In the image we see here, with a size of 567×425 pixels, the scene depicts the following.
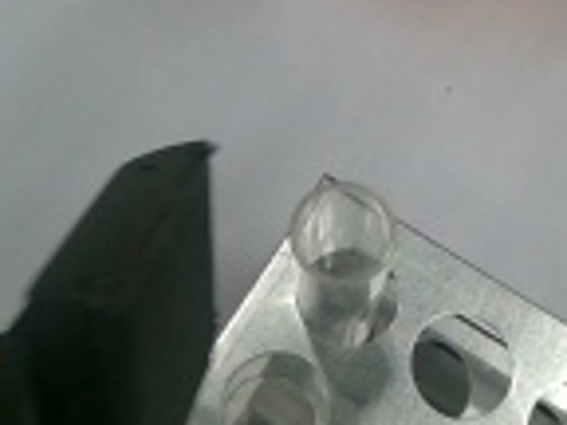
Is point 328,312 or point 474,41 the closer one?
point 328,312

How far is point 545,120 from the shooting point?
0.25m

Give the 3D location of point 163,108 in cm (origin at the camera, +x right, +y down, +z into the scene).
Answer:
(-3.3, -3.0, 24.2)

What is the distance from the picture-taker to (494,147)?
0.24 m

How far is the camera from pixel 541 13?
258mm

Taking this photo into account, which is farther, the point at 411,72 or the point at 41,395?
the point at 411,72

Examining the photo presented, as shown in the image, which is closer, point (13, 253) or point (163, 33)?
point (13, 253)

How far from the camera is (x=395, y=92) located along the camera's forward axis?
248mm

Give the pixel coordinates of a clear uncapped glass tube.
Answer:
(344,257)

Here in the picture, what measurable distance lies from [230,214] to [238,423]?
9.5cm

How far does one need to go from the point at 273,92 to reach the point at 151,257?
0.17m

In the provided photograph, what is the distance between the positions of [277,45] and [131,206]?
171 millimetres

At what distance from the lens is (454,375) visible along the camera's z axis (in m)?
0.15

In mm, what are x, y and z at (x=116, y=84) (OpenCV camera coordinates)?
(-47, -36, 244)

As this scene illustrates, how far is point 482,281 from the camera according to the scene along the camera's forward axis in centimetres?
15.7

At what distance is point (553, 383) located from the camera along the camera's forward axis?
0.15 meters

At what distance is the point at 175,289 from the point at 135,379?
0.01 meters

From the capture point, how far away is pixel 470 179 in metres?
0.24
